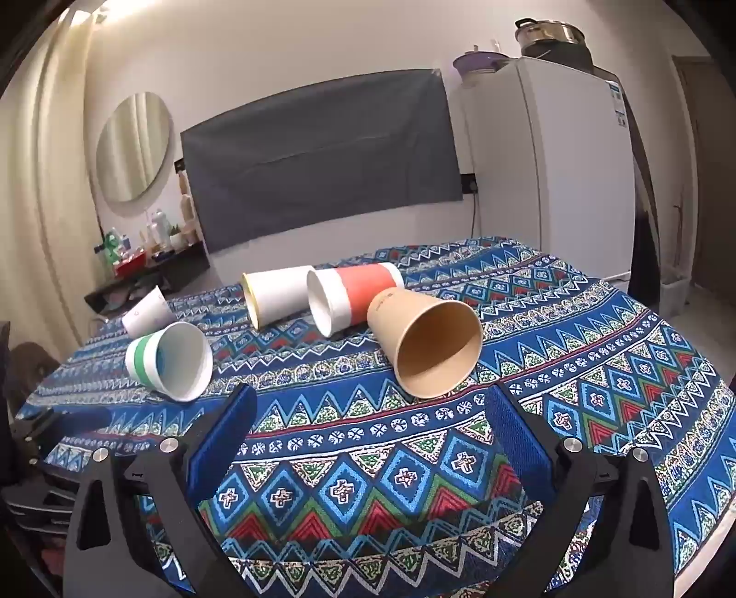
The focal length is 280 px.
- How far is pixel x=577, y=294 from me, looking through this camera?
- It's roughly 10.7 inches from the lens.
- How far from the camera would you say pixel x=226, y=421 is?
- Pixel x=226, y=421 sits about 3.2 inches away.
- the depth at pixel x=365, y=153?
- Around 40.0 inches.
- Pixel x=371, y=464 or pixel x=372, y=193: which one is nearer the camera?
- It looks like pixel x=371, y=464 is nearer.
